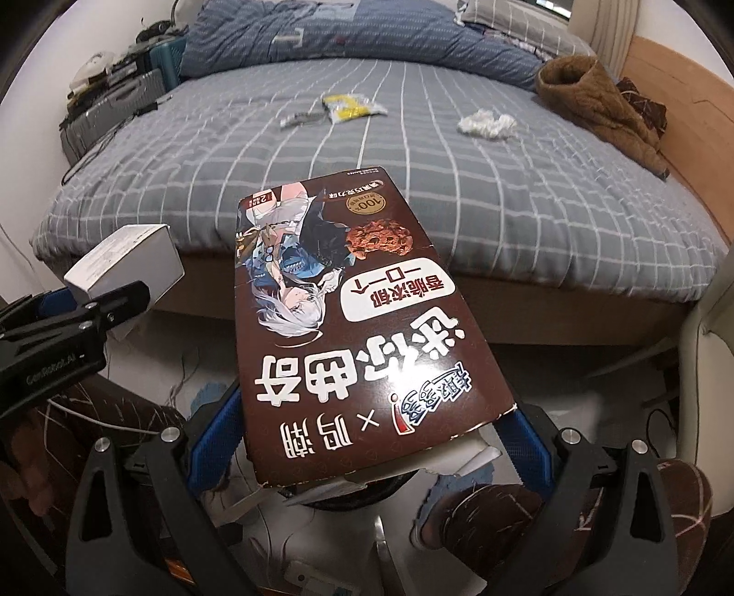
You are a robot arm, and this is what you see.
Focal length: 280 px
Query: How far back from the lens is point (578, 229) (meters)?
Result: 0.259 metres
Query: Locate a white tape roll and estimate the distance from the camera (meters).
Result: I can't see the white tape roll here.
